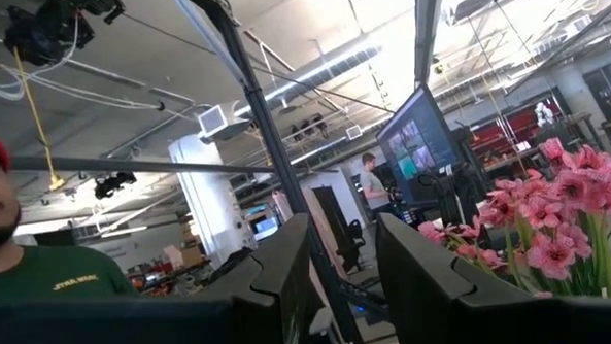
Compute the depth difference, point <65, 136> minus point <398, 280>.
(A) 340 cm
(B) 189 cm
(C) 613 cm
=> (A)
Straight-line distance, point <603, 170> to point <203, 96>?
(A) 2574 cm
(B) 1360 cm
(C) 380 cm
(D) 719 cm
=> (C)
Depth reading at point <603, 170>?
(A) 8 cm
(B) 14 cm
(C) 26 cm
=> (C)
Measure how far point <345, 329> and point <65, 136> are from each other.
(A) 382 cm
(B) 688 cm
=> (A)
Which is farther away in this picture, point <345, 329> or point <219, 114>?
(A) point <219, 114>
(B) point <345, 329>
=> (A)
What's the z-distance of point <203, 96> from the camera?
(A) 37 cm
(B) 171 cm
(C) 370 cm
(D) 79 cm
=> (C)
